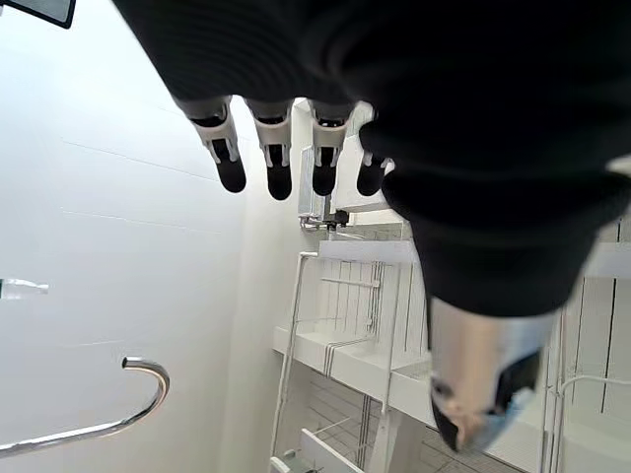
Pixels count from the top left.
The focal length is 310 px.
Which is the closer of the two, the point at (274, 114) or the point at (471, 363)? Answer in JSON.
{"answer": "point at (471, 363)"}
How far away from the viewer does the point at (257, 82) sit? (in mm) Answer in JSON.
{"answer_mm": 74}
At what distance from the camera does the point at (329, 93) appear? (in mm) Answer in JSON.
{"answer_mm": 77}
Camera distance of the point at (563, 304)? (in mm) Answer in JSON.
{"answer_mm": 68}
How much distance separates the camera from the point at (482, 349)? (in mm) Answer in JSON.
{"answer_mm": 70}
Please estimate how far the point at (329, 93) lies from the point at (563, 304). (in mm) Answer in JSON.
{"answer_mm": 74}
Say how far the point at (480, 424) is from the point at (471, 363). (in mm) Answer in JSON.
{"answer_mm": 34}
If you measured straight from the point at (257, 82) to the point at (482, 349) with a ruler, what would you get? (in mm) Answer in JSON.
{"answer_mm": 82}
